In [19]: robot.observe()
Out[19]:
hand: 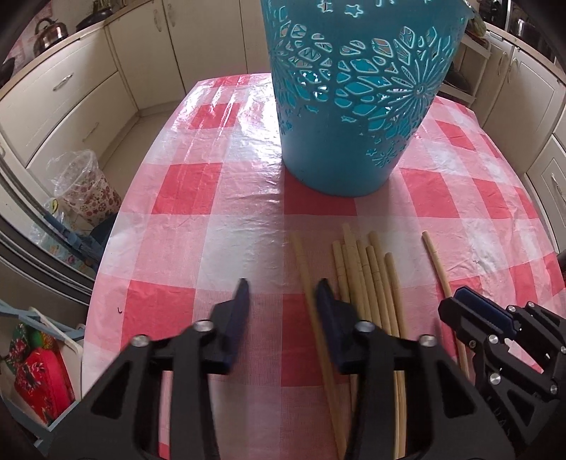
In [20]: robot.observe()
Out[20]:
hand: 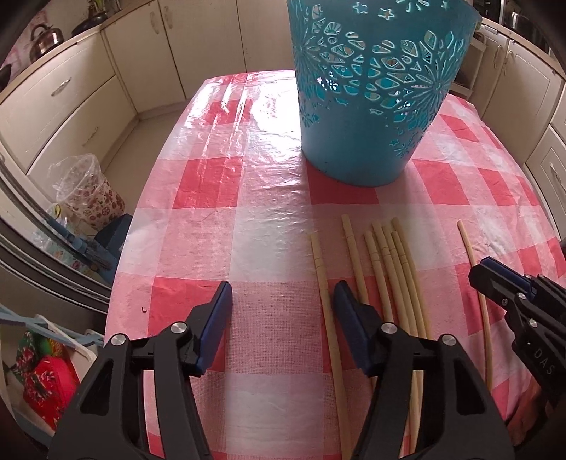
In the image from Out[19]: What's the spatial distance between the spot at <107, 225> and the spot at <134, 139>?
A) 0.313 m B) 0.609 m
B)
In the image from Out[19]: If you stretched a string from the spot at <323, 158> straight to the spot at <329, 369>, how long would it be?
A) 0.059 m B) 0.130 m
B)
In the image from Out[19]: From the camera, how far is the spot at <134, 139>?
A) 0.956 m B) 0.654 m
A)
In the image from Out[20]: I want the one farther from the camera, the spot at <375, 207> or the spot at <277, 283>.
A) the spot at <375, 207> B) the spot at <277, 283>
A)
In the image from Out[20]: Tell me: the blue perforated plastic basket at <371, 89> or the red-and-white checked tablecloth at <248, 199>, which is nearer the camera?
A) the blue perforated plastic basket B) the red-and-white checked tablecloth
A)
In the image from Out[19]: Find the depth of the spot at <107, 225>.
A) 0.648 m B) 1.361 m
A)
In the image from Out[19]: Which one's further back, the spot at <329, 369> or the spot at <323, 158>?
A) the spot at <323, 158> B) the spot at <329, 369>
A)
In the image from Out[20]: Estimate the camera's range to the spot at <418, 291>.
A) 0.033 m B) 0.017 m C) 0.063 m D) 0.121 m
D)
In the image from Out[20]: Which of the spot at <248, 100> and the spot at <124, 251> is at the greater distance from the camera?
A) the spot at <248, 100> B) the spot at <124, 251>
A)
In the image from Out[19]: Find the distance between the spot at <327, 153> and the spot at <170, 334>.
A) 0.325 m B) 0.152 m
B)
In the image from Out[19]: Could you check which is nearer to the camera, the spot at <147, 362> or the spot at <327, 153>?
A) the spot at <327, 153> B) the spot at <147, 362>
B)
